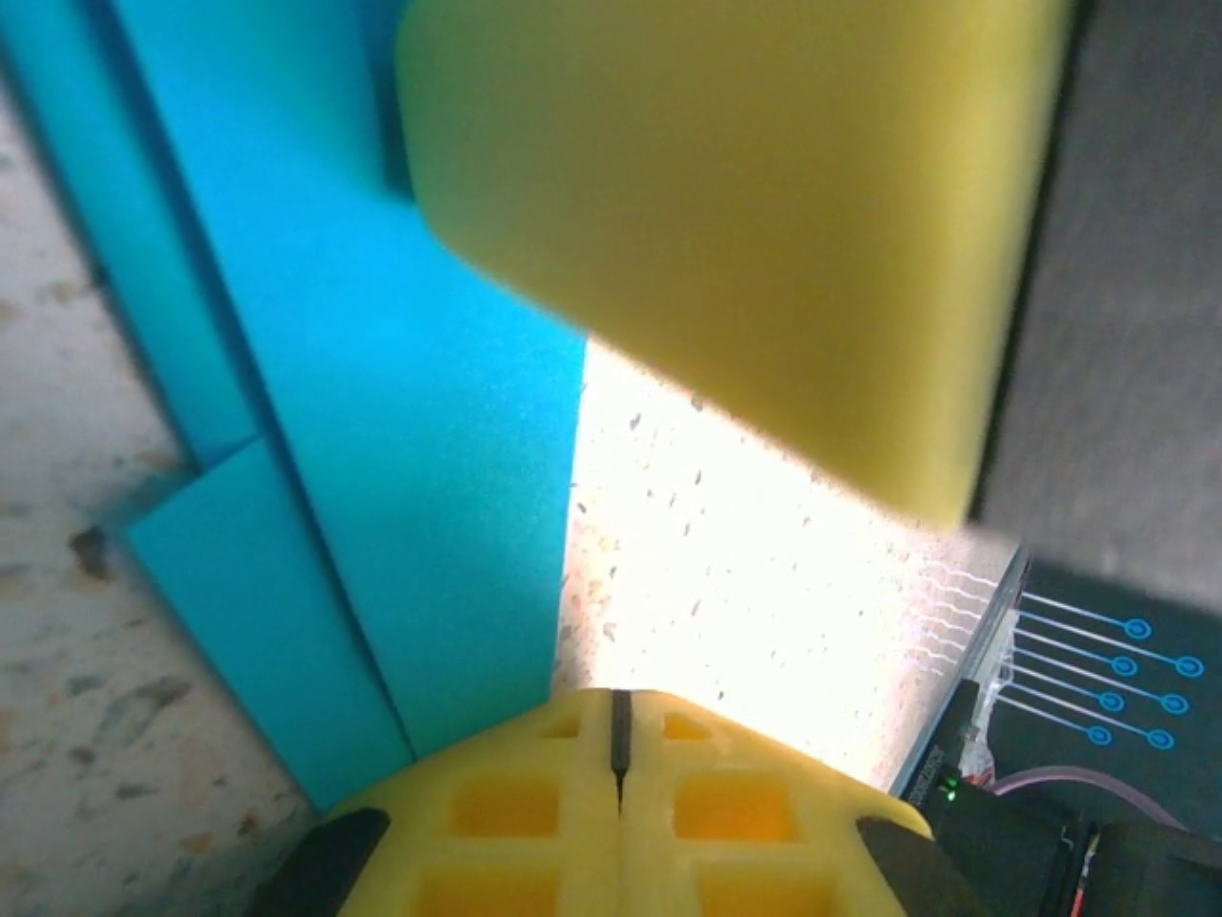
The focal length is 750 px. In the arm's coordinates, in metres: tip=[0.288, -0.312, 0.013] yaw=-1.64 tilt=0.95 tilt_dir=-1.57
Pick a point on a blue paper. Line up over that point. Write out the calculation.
Blue paper: at (226, 549)
Spot straight below the gripper: (584, 710)
Gap right in the picture ≈ -0.039 m
Gap up in the picture ≈ 0.043 m
Picture right, in the arm's axes = (cos(yaw), sin(yaw)) = (cos(-1.64), sin(-1.64)) = (-0.069, -0.998)
Picture up, in the arm's axes = (-sin(yaw), cos(yaw)) = (0.998, -0.069)
Move = gap right × picture right + gap up × picture up = -0.039 × (-0.069, -0.998) + 0.043 × (0.998, -0.069) = (0.046, 0.036) m
New position = tip + move = (0.288, -0.312) + (0.046, 0.036) = (0.334, -0.276) m
Distance to move = √(0.046² + 0.036²) = 0.058 m
Lined up before the move (within 0.02 m)? 0.058 ≥ 0.02, so no
